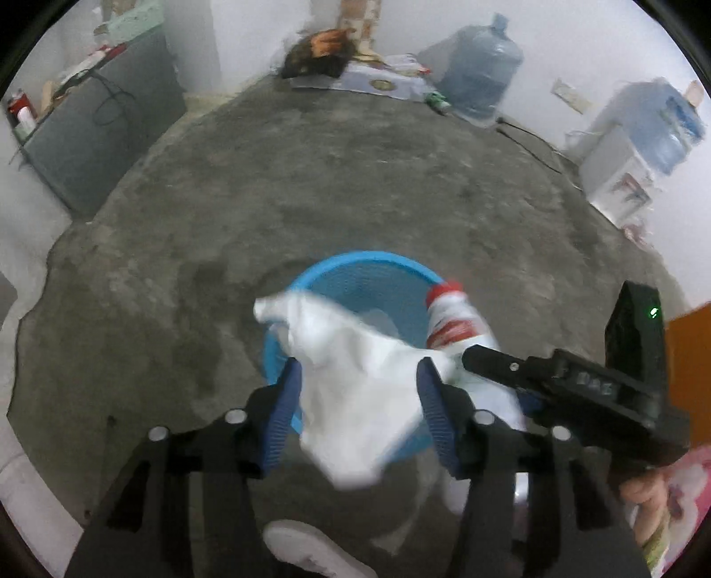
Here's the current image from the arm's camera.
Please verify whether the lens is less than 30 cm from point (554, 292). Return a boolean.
False

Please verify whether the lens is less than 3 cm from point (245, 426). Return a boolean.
False

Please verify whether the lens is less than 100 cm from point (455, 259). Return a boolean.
True

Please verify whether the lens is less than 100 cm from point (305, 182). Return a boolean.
True

